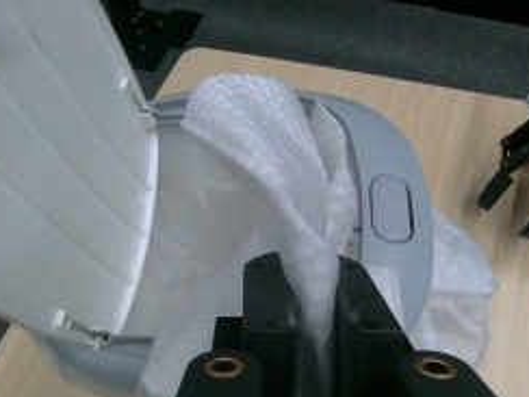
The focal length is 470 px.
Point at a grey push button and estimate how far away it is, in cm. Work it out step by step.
Location: (391, 194)
Endpoints: (371, 208), (410, 208)
Size in the image = 410 - 371 = 39 px
True size: about 2.0 cm
Depth = focal length * true size / size in the image = 470 * 2.0 / 39 = 24.1 cm
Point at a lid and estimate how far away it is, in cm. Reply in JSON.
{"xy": [22, 150], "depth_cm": 19.3}
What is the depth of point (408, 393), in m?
0.068
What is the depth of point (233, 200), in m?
0.361
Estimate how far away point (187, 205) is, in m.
0.356
